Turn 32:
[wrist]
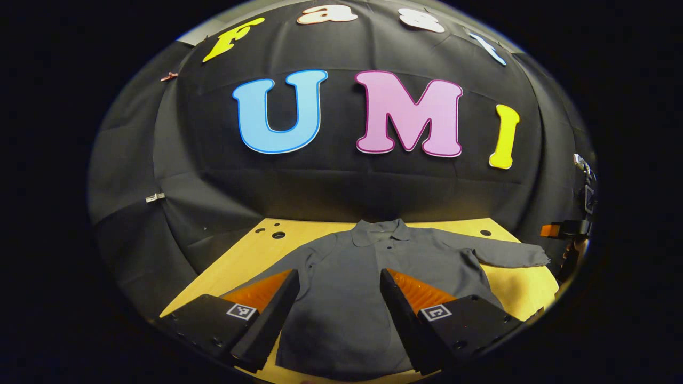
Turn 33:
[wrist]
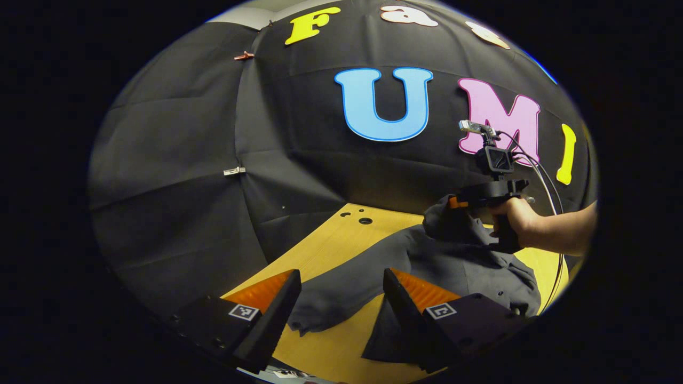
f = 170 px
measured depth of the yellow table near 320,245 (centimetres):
49
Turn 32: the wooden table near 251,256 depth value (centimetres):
45
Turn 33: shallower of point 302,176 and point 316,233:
point 316,233
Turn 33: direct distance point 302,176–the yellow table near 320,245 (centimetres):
38
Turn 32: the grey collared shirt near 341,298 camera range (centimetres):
31
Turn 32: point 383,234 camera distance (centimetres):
57
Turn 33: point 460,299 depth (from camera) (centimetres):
7
